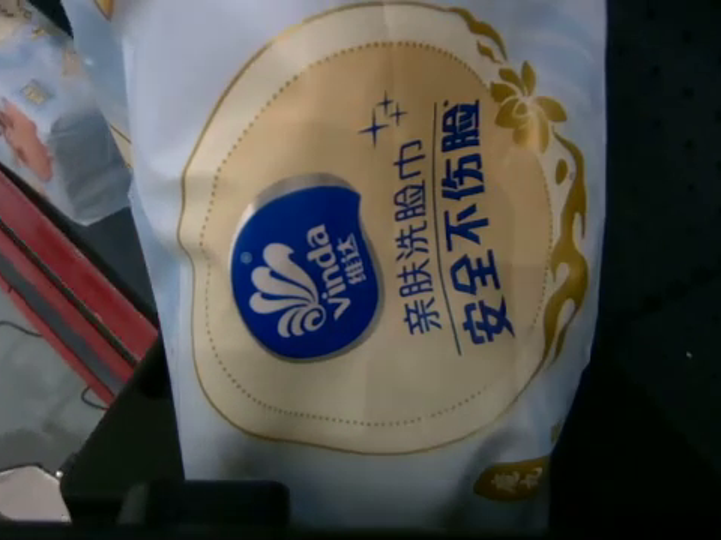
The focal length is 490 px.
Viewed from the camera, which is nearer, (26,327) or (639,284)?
(639,284)

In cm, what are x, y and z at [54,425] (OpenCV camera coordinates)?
(-72.9, 37.1, 113.1)

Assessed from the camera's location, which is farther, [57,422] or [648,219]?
[57,422]

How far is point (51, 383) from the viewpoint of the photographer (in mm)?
1163

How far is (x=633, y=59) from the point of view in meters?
0.320

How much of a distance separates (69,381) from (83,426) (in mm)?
117

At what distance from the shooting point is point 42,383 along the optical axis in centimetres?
115.9

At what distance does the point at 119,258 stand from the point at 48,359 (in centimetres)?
102.6

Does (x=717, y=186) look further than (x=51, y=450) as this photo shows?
No

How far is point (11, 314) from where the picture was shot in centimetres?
119.7

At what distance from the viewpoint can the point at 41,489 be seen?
87.9cm

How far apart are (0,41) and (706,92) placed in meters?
0.450

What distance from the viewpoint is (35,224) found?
0.377 metres

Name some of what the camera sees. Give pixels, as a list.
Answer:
- tall tissue pack (371, 255)

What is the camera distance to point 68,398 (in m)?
1.156

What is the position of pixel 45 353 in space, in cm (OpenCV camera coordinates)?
(-78.7, 20.9, 118.5)

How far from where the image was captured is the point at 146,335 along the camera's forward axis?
358mm

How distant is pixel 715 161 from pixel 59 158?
0.421m
